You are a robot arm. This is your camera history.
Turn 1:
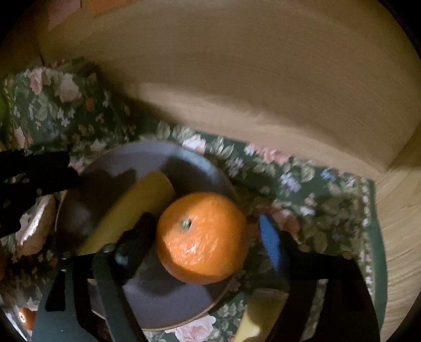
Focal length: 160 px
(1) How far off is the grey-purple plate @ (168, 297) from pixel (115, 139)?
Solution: roughly 8.9 in
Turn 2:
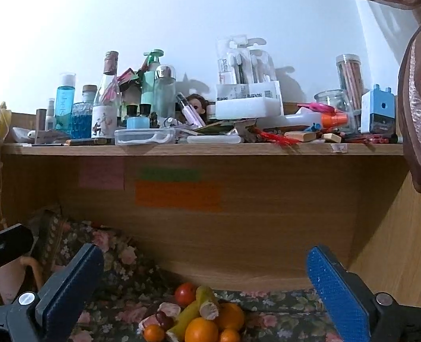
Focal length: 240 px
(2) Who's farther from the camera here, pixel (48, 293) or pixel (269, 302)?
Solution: pixel (269, 302)
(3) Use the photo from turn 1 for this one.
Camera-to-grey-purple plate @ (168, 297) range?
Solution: roughly 4.0 in
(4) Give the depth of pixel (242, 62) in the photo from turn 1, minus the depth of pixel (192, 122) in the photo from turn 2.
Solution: -10.8 in
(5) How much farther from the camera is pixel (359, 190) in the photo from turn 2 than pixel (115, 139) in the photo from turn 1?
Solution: 9.5 in
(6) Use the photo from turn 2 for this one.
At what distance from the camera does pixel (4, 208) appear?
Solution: roughly 15.6 in
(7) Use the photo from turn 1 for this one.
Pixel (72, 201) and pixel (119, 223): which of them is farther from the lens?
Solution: pixel (72, 201)
